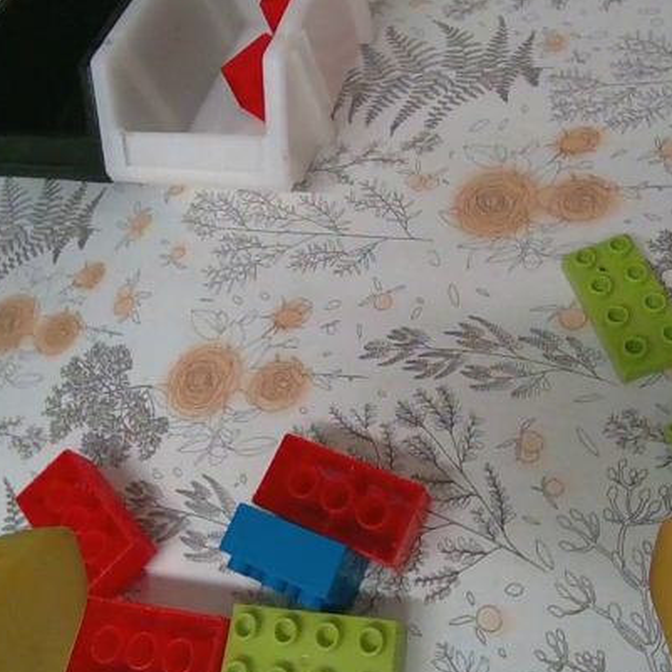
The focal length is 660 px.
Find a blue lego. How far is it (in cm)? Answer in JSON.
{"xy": [290, 558], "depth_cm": 23.8}
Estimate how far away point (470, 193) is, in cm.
34.3
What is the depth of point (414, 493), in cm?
24.7
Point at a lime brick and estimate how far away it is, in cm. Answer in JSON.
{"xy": [290, 659], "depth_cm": 23.1}
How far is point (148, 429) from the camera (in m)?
0.322
